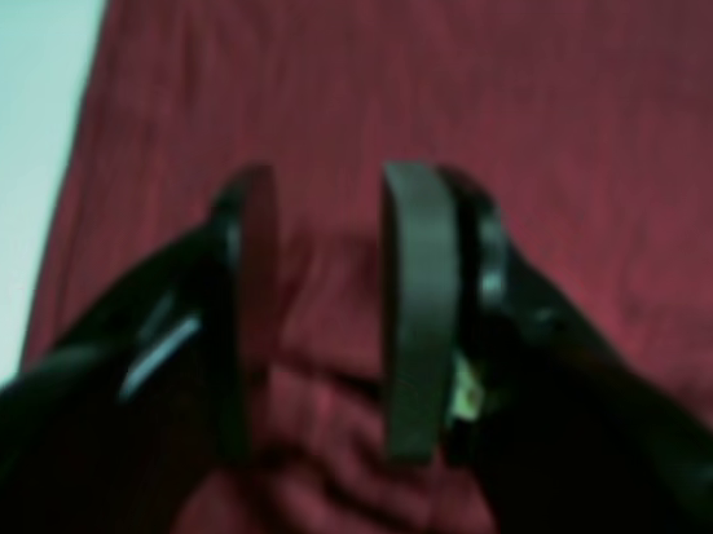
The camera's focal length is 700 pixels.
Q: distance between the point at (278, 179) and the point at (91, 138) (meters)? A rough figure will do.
0.06 m
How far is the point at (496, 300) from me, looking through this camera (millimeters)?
87 mm
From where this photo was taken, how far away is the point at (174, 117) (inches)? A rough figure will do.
9 in
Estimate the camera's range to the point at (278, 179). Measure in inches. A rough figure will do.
8 in
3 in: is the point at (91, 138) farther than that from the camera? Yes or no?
yes
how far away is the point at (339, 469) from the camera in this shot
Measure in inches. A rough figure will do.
7 in
